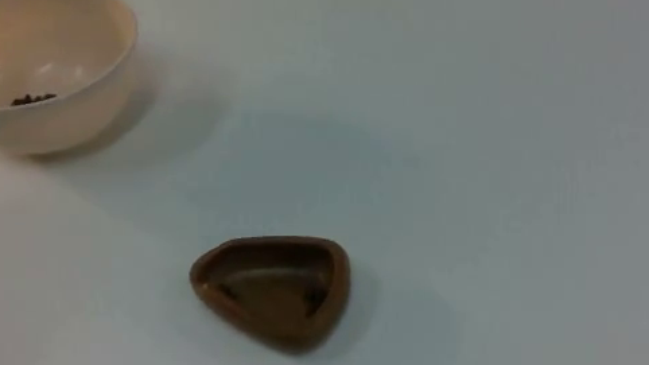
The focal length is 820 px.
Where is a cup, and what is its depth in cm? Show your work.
Position in the image: (271, 291)
Endpoints: (197, 294), (349, 294)
Apparent span = 349 - 197 = 152 px
True span ≈ 8.9 cm
Depth = focal length × true span / apparent span = 820 × 8.9 / 152 = 48.0 cm
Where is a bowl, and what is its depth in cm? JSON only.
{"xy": [28, 63], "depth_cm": 61.6}
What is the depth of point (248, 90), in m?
0.621
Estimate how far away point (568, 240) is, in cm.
50.9
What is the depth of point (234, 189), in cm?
55.1
